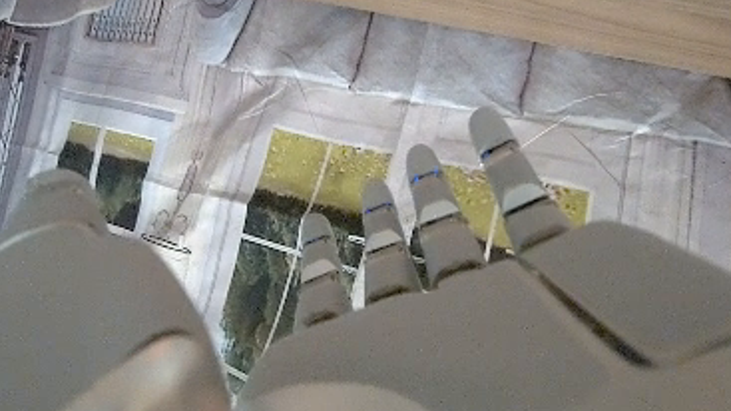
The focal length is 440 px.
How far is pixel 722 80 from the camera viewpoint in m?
0.432

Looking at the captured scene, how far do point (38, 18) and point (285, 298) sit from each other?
579 mm

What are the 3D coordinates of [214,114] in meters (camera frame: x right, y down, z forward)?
(-0.202, -0.111, 0.568)

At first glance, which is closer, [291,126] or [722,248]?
[722,248]

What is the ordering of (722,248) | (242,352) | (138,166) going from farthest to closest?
1. (138,166)
2. (242,352)
3. (722,248)

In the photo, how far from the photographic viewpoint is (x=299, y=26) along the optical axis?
1.776ft

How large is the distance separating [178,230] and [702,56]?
0.561 m

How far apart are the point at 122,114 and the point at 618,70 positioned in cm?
60.5

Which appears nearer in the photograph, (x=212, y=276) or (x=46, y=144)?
(x=212, y=276)

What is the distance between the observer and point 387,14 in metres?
0.511

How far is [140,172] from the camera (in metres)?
0.587

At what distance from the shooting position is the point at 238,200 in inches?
20.16

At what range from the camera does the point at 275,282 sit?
0.476 metres

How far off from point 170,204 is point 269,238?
0.168m

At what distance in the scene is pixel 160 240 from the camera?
54.4cm

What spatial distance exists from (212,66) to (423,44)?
0.280 meters

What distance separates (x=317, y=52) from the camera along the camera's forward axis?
1.730ft

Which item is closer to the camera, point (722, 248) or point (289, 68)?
point (722, 248)

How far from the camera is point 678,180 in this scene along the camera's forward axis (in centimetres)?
40.8

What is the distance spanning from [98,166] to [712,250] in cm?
69.9

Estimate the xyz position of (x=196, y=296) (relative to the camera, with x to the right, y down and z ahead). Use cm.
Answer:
(-20.1, 9.7, 51.2)

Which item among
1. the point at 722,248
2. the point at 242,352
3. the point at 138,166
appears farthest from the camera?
the point at 138,166

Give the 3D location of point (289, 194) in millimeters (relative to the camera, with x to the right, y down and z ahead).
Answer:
(-88, -12, 497)
